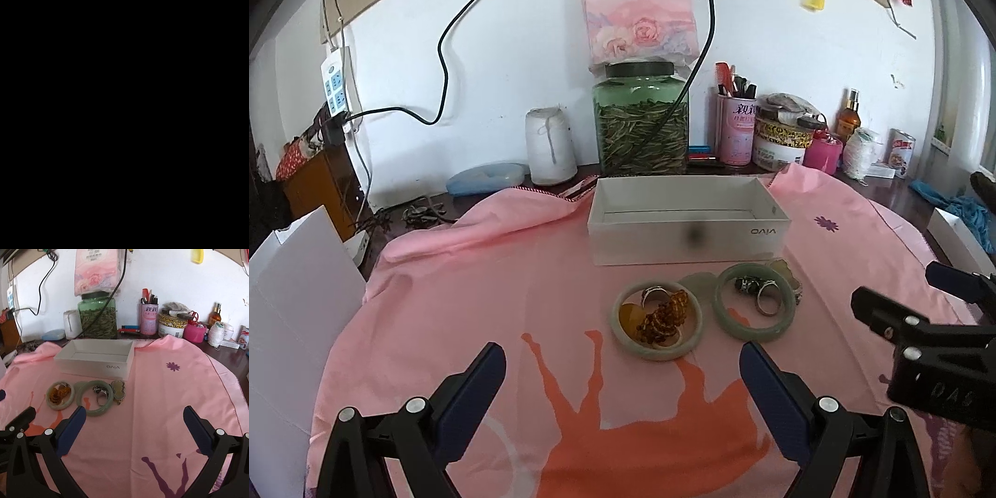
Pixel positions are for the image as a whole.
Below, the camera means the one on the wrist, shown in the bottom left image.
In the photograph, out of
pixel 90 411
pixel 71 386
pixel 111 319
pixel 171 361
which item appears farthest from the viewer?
pixel 111 319

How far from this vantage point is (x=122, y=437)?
0.16 meters

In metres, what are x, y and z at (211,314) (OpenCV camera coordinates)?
(0.366, -0.257, 0.353)

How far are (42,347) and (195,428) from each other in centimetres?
42.7

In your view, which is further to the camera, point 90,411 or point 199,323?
point 199,323

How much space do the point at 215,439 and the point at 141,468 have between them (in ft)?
0.38

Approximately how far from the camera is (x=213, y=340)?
34.2 cm

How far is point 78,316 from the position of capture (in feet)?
1.32

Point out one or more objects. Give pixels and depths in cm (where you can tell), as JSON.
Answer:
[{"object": "amber bead bracelet", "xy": [60, 392]}, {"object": "open white box", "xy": [93, 366], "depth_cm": 23.8}, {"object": "metal-rimmed jade pendant", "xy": [118, 392], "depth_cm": 21.2}]

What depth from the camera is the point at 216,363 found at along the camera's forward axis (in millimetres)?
251

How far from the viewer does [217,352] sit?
33.2 cm

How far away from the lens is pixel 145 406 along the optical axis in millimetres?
196

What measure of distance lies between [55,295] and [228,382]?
27.10 inches

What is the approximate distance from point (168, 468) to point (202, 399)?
148 millimetres

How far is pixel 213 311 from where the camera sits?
13.64 inches

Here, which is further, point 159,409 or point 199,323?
point 199,323

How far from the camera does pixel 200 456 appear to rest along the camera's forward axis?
11.5cm

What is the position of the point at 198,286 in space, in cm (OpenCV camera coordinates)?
(27.9, -34.5, 29.2)
